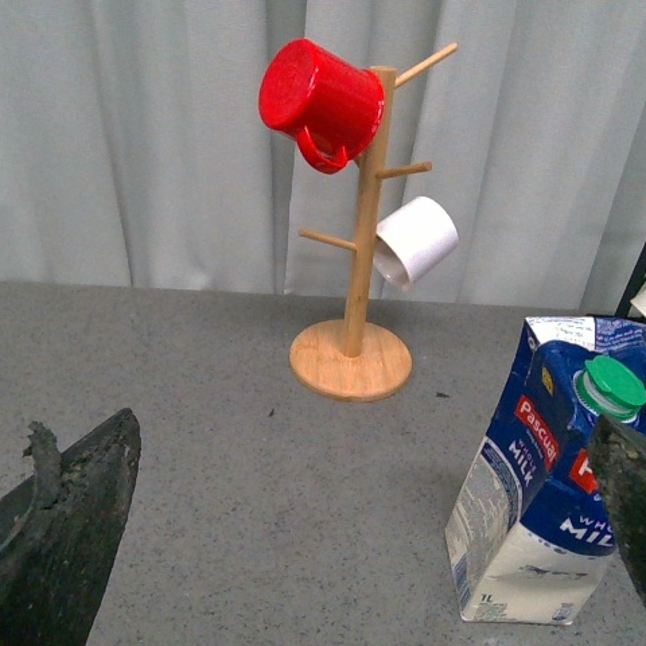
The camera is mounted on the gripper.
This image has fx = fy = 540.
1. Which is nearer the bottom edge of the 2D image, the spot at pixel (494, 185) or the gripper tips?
The gripper tips are nearer the bottom of the 2D image than the spot at pixel (494, 185).
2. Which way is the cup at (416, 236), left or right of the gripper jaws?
Aligning the TCP with the cup at (416, 236) requires a shift to the right.
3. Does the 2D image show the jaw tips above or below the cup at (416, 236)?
The jaw tips appear below the cup at (416, 236) in the 2D image.
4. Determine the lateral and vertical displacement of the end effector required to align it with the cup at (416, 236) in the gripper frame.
The alignment correction needed for the cup at (416, 236) in the gripper's frame is 3.5 in to the right and 4.1 in down.
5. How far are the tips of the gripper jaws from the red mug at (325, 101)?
Measured from the fingertips, the red mug at (325, 101) is 12.7 in away.
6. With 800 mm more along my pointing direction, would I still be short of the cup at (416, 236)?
No.
